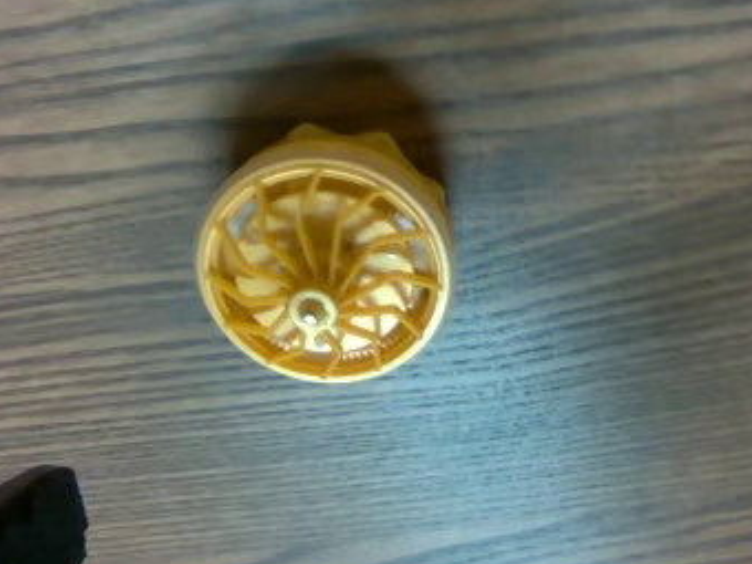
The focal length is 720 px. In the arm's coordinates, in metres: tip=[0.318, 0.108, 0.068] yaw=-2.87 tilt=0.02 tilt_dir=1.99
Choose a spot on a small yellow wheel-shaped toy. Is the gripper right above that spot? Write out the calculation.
Small yellow wheel-shaped toy: at (326, 233)
Going straight down, the gripper lands at: (411, 304)
Gap right in the picture: about -0.016 m
Gap up in the picture: about 0.015 m
Picture right, in the arm's axes = (cos(yaw), sin(yaw)) = (cos(-2.87), sin(-2.87)) = (-0.963, -0.268)
Picture up, in the arm's axes = (-sin(yaw), cos(yaw)) = (0.268, -0.963)
Move = gap right * picture right + gap up * picture up = -0.016 * (-0.963, -0.268) + 0.015 * (0.268, -0.963) = (0.019, -0.010) m
Target = tip + move = (0.318, 0.108) + (0.019, -0.010) = (0.337, 0.098) m
Length of the move = sqrt(0.019^2 + (-0.010)^2) = 0.021 m
Lined up (within 0.02 m)? 0.021 >= 0.02, so no
